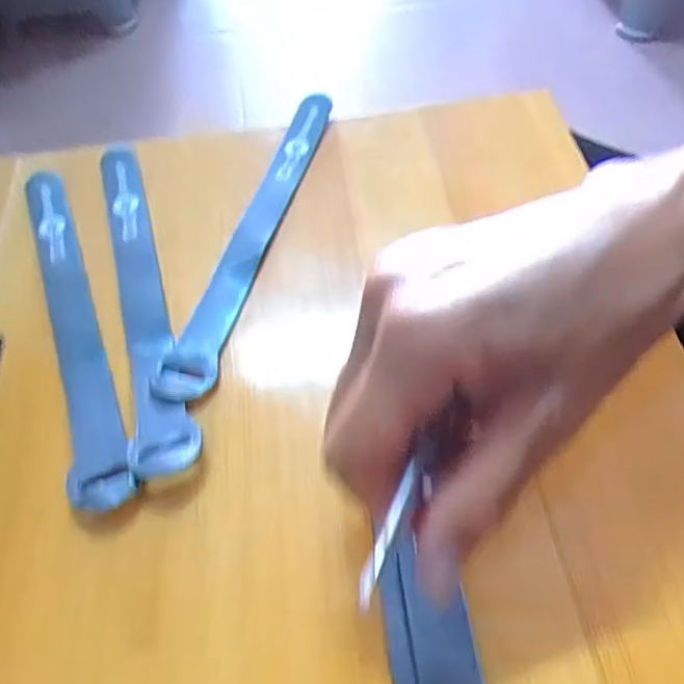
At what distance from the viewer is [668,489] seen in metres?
0.22

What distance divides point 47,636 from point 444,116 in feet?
0.99

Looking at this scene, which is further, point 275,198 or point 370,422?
point 275,198

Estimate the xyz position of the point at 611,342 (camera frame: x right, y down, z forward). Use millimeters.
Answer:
(70, 0, 159)

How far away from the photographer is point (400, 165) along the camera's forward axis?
354mm

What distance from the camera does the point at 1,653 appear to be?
0.649 ft

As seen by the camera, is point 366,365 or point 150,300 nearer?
point 366,365

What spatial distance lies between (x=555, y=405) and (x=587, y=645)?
8.8cm

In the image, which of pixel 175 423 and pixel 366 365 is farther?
pixel 175 423

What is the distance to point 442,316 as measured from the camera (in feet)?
0.52

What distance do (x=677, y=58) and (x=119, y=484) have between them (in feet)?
4.37

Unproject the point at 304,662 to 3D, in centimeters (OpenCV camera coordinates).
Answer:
(-1.2, 10.2, 19.6)

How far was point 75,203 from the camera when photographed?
31.5 cm

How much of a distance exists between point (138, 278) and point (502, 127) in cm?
21.1

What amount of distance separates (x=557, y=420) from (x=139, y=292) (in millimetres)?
194

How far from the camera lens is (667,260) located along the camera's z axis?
0.528 feet

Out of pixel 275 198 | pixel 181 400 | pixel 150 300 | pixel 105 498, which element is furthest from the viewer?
pixel 275 198

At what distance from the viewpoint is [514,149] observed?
1.144 ft

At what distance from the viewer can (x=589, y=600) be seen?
8.06 inches

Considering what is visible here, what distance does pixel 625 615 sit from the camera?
0.20 meters

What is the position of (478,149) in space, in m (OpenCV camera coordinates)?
(0.077, -0.109, 0.349)

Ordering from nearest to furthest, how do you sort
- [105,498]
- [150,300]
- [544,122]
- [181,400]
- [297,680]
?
[297,680] < [105,498] < [181,400] < [150,300] < [544,122]

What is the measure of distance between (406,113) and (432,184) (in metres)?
0.04
